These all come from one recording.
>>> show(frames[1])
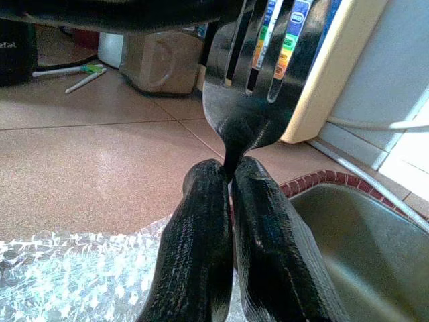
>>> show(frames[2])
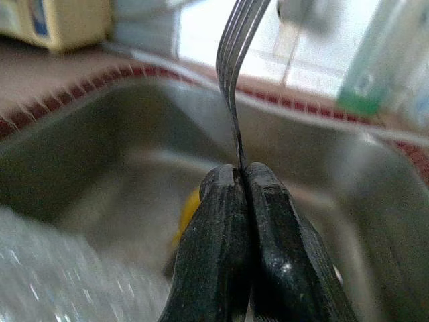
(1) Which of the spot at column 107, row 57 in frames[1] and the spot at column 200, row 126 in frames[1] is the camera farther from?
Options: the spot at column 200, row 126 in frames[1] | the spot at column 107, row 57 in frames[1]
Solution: the spot at column 107, row 57 in frames[1]
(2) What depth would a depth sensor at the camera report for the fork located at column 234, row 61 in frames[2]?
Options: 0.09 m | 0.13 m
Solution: 0.09 m
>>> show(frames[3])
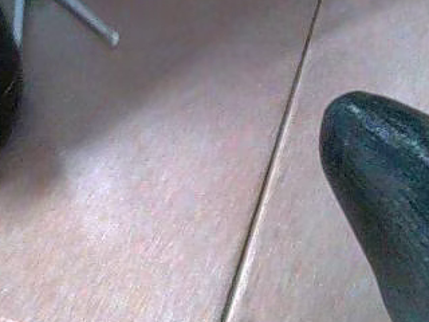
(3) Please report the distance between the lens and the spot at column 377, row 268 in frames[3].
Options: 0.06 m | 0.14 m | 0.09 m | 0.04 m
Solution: 0.09 m
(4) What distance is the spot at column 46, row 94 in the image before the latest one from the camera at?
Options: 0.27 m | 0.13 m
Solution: 0.27 m
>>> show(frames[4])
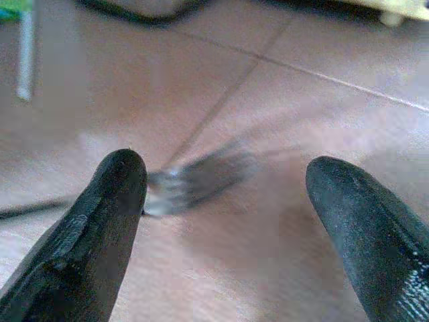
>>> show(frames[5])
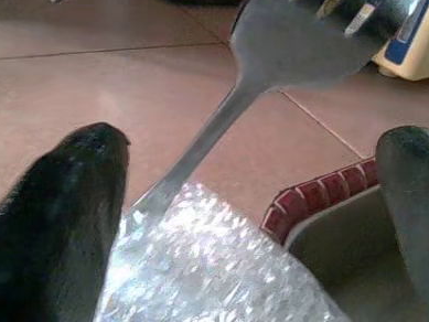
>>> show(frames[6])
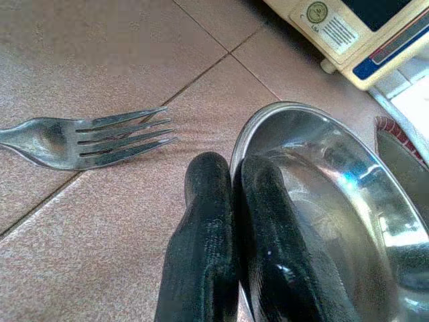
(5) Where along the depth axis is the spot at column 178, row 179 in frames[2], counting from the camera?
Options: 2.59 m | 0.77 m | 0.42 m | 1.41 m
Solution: 0.42 m
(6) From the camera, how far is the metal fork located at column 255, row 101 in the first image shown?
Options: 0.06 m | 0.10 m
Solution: 0.10 m
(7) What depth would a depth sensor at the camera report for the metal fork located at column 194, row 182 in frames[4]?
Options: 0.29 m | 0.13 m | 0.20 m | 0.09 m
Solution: 0.13 m
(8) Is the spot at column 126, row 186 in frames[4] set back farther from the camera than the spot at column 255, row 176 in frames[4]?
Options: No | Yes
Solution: No
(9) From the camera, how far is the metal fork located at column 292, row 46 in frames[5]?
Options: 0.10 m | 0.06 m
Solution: 0.10 m
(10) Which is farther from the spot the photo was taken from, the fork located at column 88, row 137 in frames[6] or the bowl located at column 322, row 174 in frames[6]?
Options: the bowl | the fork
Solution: the bowl
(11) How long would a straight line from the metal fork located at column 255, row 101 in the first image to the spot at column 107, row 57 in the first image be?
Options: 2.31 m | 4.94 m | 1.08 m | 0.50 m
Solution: 0.50 m
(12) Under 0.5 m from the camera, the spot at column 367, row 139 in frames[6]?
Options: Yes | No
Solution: Yes
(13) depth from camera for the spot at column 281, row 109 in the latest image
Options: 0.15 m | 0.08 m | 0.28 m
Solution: 0.15 m
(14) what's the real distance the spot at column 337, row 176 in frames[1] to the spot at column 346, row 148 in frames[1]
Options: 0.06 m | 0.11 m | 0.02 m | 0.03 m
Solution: 0.11 m
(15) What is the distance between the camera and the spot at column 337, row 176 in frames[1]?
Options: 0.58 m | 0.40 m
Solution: 0.40 m
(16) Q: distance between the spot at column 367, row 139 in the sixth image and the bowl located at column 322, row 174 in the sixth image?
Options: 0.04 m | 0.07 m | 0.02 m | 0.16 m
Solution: 0.16 m
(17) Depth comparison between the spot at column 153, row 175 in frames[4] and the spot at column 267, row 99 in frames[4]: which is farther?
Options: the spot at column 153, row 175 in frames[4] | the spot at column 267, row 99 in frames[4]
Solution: the spot at column 267, row 99 in frames[4]
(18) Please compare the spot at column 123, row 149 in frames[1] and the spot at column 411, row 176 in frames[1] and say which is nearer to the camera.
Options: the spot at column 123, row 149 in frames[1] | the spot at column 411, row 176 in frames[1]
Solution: the spot at column 123, row 149 in frames[1]
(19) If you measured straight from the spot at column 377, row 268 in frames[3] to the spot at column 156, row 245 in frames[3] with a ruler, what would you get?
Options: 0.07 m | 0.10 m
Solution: 0.10 m
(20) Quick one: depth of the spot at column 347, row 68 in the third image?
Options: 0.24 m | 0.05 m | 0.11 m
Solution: 0.24 m
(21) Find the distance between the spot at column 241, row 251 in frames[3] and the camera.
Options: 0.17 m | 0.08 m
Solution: 0.17 m
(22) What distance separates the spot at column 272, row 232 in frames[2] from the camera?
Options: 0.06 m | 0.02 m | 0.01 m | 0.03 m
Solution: 0.06 m
